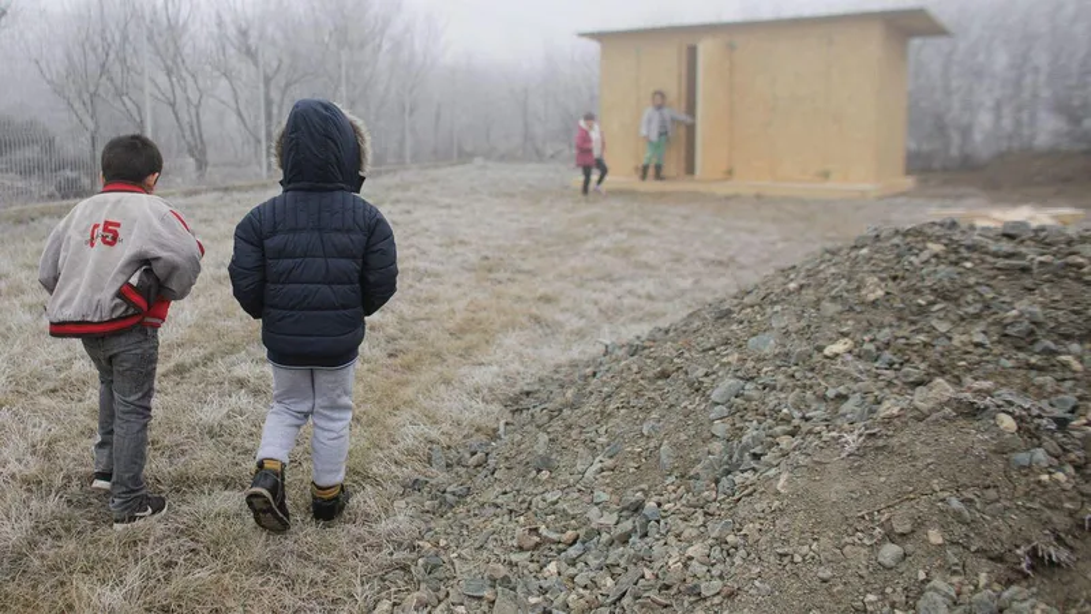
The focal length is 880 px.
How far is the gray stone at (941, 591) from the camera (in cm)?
213.5
